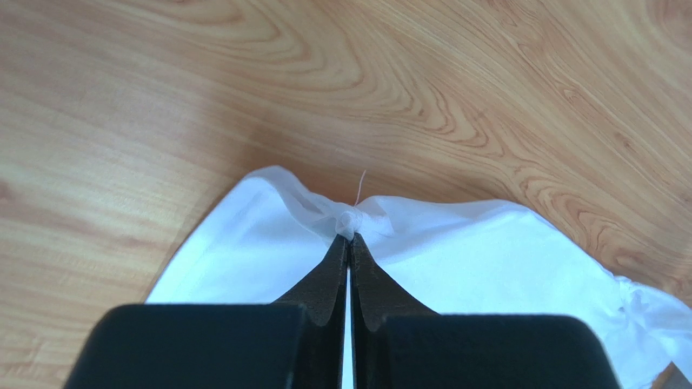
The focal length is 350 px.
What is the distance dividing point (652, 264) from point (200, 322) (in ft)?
1.523

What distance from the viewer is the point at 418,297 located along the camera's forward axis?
0.835 ft

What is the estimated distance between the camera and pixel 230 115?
176 mm

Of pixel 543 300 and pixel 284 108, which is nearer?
pixel 284 108

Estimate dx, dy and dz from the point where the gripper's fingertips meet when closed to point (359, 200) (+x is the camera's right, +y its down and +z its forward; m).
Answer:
(0.006, -0.017, 0.067)

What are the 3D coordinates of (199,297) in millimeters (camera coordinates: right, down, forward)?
(-85, 56, 197)

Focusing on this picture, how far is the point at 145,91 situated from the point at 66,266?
95mm

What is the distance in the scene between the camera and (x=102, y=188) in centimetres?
16.6

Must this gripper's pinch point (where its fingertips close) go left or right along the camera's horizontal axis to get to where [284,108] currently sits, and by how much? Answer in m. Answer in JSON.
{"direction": "left", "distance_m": 0.034}

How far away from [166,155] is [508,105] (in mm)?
210

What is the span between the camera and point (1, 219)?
6.12 inches

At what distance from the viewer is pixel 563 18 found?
22.8cm

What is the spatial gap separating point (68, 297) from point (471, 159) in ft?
0.800

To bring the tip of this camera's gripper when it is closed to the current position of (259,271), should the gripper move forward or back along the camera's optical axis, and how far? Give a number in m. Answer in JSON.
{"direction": "forward", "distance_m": 0.053}

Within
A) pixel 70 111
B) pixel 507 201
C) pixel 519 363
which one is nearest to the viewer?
pixel 519 363

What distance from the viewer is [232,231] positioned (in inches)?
7.49

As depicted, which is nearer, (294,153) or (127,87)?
(127,87)

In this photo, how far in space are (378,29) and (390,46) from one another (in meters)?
0.011

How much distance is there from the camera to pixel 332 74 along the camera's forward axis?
18.7cm

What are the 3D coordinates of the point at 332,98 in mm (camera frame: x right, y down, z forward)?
(-10, -54, 191)

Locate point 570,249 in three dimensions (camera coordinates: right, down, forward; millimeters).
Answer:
(185, 44, 292)

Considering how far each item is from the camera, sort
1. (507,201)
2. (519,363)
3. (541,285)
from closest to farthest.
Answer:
1. (519,363)
2. (507,201)
3. (541,285)

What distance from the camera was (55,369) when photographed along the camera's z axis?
183 mm

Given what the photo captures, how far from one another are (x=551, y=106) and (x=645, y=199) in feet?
0.536

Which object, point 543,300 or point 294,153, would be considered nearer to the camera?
point 294,153

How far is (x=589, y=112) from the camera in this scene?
0.262m

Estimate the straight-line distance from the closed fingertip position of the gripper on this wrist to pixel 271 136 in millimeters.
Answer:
76
